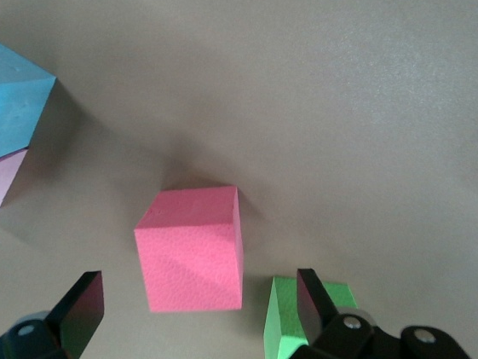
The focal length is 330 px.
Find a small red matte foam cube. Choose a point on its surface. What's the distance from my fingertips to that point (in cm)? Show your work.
Where the fingertips would meet: pixel (200, 275), depth ≈ 16.4 cm
Small red matte foam cube: pixel (188, 231), depth ≈ 18.5 cm
Forward = object depth − fingertip depth = 18.5 − 16.4 = 2.1 cm
Right of the fingertips ≈ -0.8 cm
Down from the fingertips ≈ -1.7 cm
Total distance = √(forward² + right² + down²) = √(2.1² + (-0.8)² + (-1.7)²) = 2.8 cm
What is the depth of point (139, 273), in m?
0.27
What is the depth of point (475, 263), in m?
0.25
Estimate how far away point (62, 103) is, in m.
0.23
